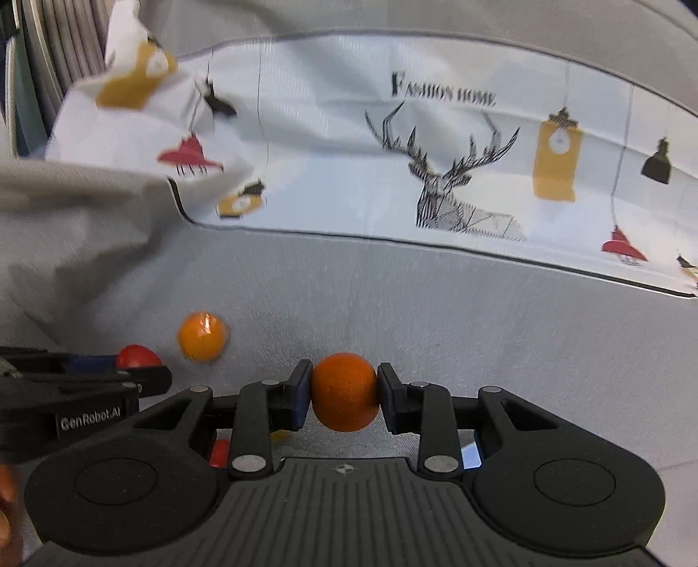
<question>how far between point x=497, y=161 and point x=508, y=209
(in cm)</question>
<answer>~6.9 cm</answer>
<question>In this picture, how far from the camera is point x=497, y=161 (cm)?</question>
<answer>It's 35.9 cm away.</answer>
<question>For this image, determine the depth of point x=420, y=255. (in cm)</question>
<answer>Depth: 31.1 cm.</answer>
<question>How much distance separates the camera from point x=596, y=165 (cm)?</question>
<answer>Around 31.1 cm.</answer>
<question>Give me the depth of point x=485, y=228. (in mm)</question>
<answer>The depth is 330 mm.</answer>
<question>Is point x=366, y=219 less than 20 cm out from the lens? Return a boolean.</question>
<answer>false</answer>
